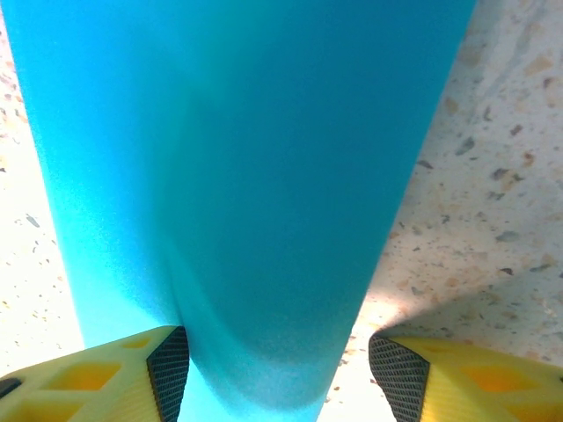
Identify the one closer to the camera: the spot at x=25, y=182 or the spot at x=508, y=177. The spot at x=508, y=177 is nearer the lens.
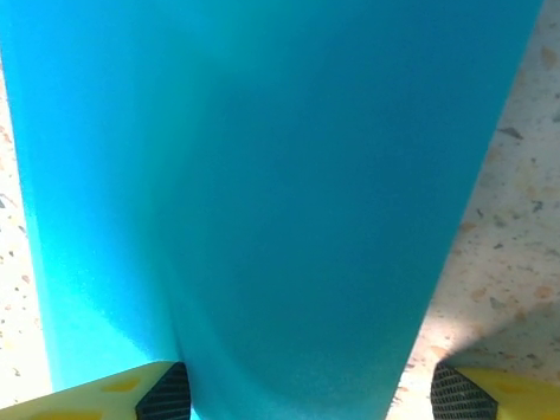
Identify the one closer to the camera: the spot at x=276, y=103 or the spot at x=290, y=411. The spot at x=276, y=103 is nearer the lens.
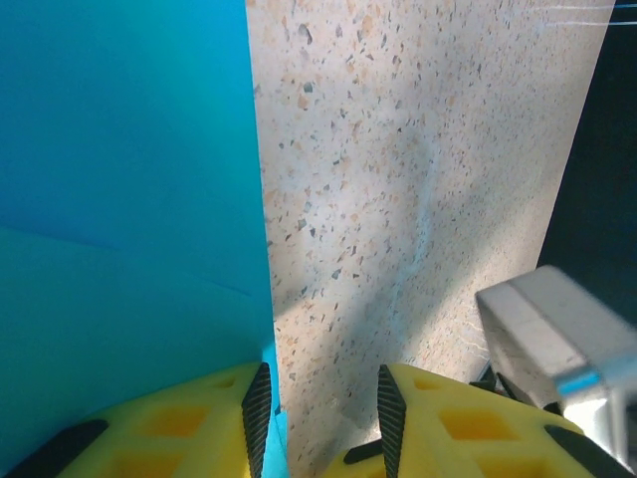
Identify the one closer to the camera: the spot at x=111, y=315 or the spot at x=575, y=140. The spot at x=111, y=315 is nearer the lens.
